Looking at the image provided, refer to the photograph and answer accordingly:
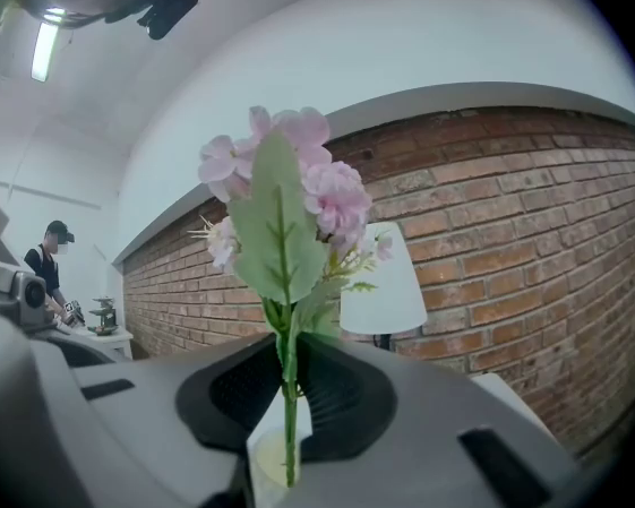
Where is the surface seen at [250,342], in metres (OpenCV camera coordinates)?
(-0.035, 0.049, 0.083)

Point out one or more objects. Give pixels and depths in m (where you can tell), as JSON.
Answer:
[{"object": "vase", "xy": [260, 461]}, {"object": "flowers", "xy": [279, 206], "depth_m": 0.077}]

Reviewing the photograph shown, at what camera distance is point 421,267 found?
1.228ft

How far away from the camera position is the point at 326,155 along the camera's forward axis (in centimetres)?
10.0

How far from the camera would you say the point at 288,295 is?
0.091m

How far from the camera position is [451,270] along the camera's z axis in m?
0.350

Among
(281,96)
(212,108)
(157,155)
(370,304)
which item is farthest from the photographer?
(157,155)

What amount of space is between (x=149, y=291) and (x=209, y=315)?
0.747 m

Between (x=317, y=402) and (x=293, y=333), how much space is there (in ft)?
0.137

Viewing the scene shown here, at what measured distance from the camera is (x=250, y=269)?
0.272 ft

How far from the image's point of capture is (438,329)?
344mm

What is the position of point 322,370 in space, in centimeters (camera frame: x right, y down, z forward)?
(0.3, 5.7, 7.5)

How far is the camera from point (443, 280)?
35.4 centimetres

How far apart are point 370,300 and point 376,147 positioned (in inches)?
16.45

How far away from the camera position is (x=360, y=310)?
0.856 ft

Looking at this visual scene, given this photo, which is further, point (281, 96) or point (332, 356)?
point (281, 96)

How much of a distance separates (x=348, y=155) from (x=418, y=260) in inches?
13.47

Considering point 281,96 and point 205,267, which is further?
point 205,267
